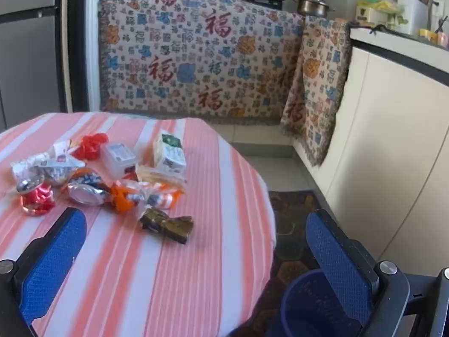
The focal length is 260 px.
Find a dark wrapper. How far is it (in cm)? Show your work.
Position in the image: (166, 222)
Endpoints: (143, 213), (190, 232)
Size in the image = √((190 - 143)² + (232 - 213)²) = 51 px
Real size ≈ 6.8 cm
Distance = focal length × real size / size in the image = 260 × 6.8 / 51 = 34.7 cm
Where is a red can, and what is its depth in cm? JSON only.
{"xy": [37, 194], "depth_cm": 32.2}
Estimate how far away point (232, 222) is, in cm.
37.5
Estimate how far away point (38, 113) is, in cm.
118.5
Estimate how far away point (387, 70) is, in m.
0.613
